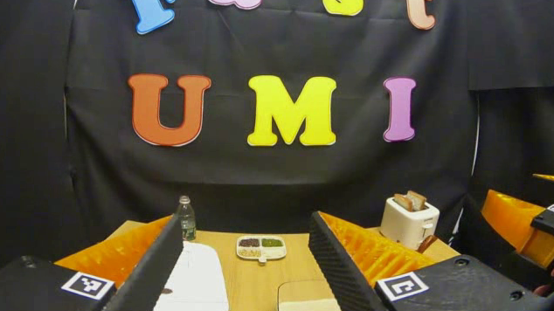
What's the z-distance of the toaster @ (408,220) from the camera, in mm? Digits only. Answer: 721
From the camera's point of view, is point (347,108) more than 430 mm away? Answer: yes
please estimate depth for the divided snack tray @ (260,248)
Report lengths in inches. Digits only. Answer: 32.1
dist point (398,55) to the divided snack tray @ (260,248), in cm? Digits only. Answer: 92.8
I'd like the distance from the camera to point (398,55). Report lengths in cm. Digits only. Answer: 95.9
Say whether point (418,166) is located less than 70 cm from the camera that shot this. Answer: no
